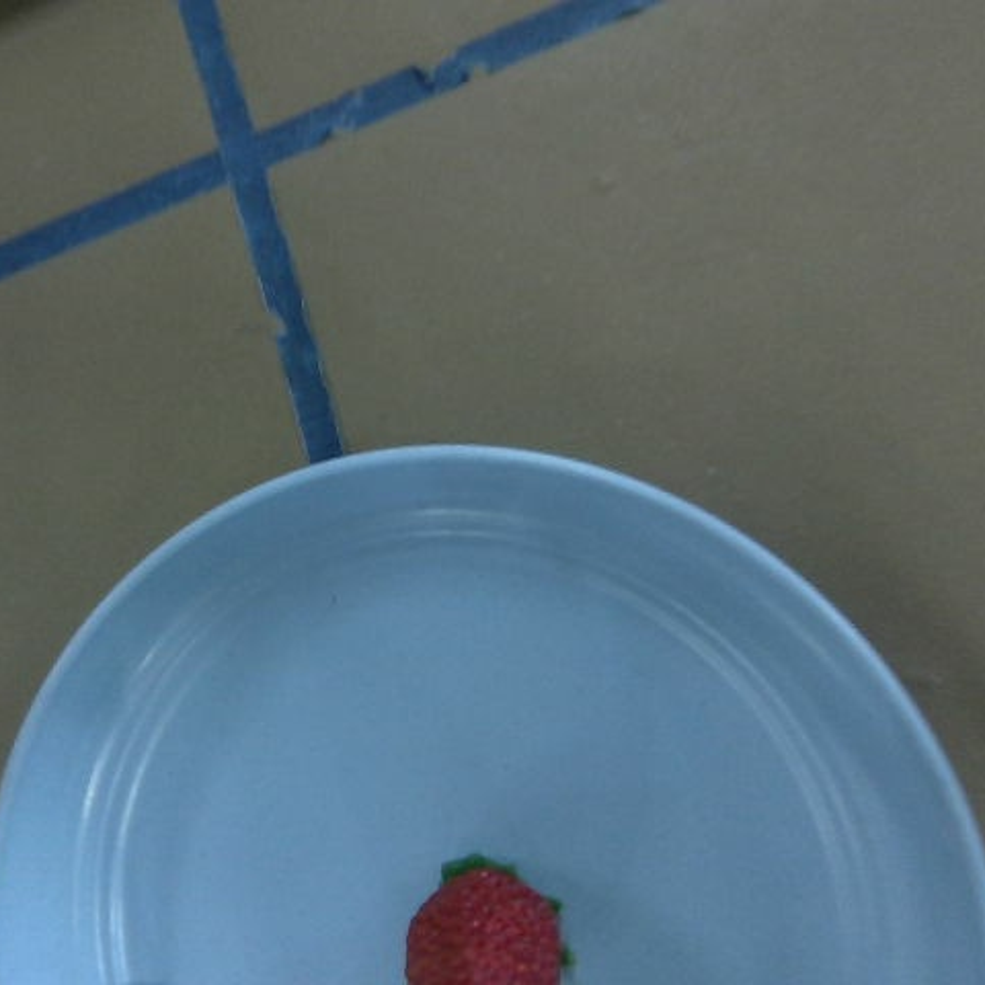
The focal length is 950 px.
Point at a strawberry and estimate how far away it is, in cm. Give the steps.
Location: (487, 932)
Endpoints: (413, 920), (557, 920)
Size in pixels = 557 - 413 = 144 px
Real size: about 2.9 cm
Distance from the camera = focal length * real size / size in pixels = 950 * 2.9 / 144 = 19.1 cm
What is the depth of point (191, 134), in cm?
22.7
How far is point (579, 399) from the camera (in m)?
0.201
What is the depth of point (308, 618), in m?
0.209
